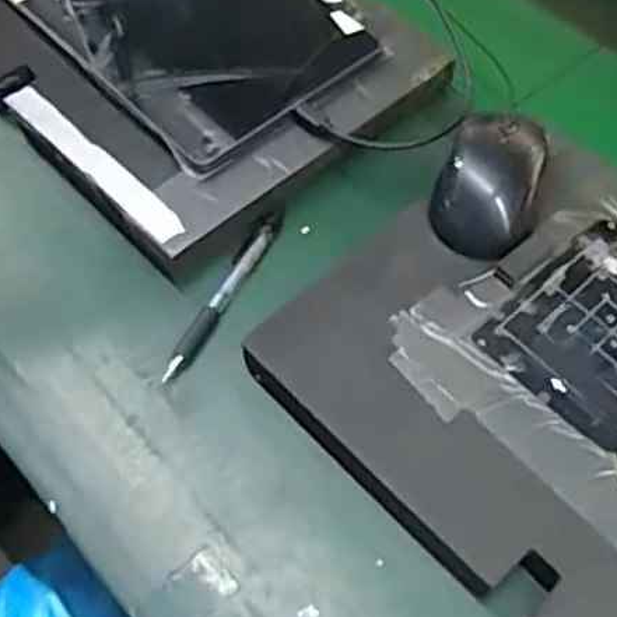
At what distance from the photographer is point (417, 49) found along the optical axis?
59.3cm

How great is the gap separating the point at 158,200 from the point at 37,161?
10.7 cm

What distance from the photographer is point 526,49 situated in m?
0.644

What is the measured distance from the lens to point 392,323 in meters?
0.476

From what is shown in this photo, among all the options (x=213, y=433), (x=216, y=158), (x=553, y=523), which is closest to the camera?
(x=553, y=523)

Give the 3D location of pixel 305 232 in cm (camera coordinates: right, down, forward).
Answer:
(-0.2, -4.9, 54.5)

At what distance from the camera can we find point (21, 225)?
54.7 cm

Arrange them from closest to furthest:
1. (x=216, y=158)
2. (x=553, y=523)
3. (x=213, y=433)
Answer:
(x=553, y=523) → (x=213, y=433) → (x=216, y=158)

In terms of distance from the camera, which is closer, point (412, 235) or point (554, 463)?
point (554, 463)

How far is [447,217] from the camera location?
509 millimetres

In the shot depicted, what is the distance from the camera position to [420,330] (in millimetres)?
475

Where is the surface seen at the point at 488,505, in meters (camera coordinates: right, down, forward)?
(0.091, 0.099, 0.427)

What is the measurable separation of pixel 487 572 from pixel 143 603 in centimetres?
17.0

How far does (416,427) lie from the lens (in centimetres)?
44.8

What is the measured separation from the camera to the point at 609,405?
17.97 inches

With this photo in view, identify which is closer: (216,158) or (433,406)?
(433,406)

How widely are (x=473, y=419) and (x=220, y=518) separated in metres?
0.143

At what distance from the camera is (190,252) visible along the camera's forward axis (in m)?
0.510

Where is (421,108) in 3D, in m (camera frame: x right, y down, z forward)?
(0.082, -0.146, 0.605)

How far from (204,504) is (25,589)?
0.205 metres

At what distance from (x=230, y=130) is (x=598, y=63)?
0.314m

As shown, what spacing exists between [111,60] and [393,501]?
1.141 feet

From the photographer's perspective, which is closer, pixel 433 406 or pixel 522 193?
pixel 433 406
